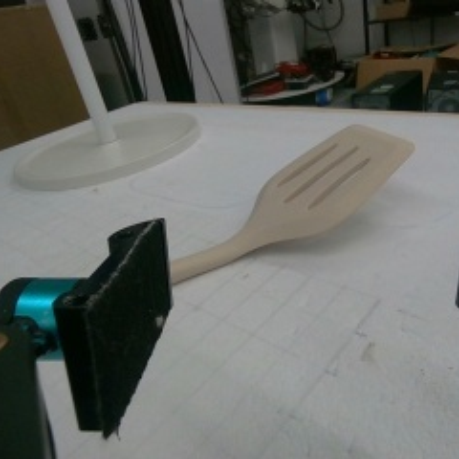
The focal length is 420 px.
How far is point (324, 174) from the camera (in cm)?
25.0
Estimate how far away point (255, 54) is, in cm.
317.8
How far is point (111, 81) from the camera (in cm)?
219.7
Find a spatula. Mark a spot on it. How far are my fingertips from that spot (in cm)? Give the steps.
Where the fingertips would meet: at (304, 253), depth ≈ 11.2 cm
Spatula: at (312, 196), depth ≈ 24.1 cm
Ahead = object depth - fingertip depth = 24.1 - 11.2 = 12.9 cm
Right of the fingertips ≈ 1.5 cm
Down from the fingertips ≈ -2.5 cm
Straight-line distance = sqrt(ahead^2 + right^2 + down^2) = sqrt(12.9^2 + 1.5^2 + (-2.5)^2) = 13.2 cm
